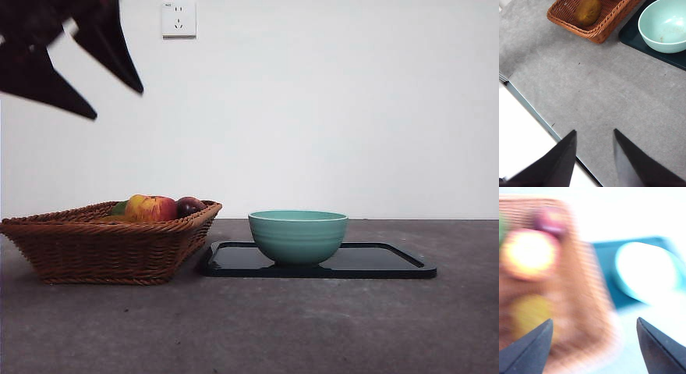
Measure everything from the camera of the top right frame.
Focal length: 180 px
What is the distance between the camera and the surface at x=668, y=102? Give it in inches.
It's 12.2 inches away.

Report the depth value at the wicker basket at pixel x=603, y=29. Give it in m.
Maybe 0.368 meters.

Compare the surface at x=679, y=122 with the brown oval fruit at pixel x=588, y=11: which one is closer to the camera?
The surface at x=679, y=122 is closer.

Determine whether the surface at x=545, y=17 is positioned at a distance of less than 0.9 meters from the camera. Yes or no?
Yes

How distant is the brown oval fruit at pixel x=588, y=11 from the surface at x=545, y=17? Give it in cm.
That's roughly 20.6 centimeters.

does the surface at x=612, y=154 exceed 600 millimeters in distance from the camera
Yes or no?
No

